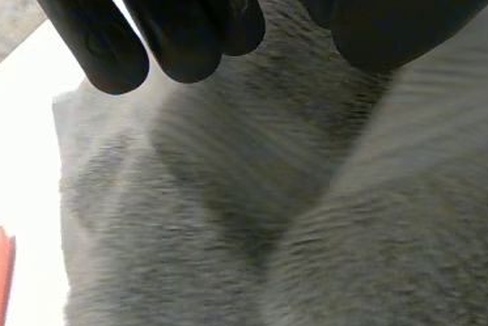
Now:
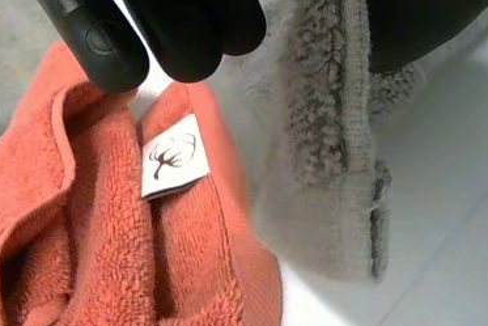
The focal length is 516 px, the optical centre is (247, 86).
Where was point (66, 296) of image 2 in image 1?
out of view
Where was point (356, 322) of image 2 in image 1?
out of view
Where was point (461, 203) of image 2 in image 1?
out of view
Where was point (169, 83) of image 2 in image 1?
out of view
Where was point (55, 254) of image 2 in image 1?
out of view
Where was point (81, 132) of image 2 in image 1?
out of view
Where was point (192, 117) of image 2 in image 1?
out of view
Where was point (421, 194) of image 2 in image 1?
out of view
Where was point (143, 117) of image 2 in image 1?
out of view
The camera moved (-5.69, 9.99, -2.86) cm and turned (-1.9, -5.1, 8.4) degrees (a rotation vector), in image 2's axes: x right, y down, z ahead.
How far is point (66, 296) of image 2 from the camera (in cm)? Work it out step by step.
In image 1: out of view, so can't triangulate
Estimated depth ≈ 22.2 cm
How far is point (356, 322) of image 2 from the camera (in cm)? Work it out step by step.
In image 1: out of view, so can't triangulate
Estimated depth ≈ 14.2 cm
